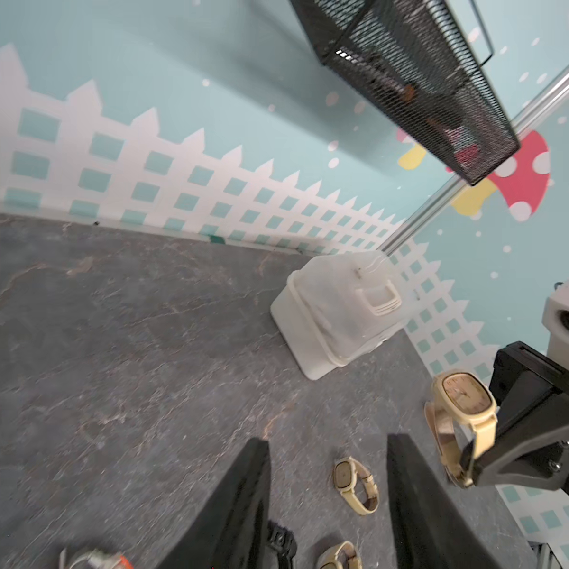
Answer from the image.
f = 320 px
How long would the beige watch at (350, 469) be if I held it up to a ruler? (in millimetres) Approx. 85mm.
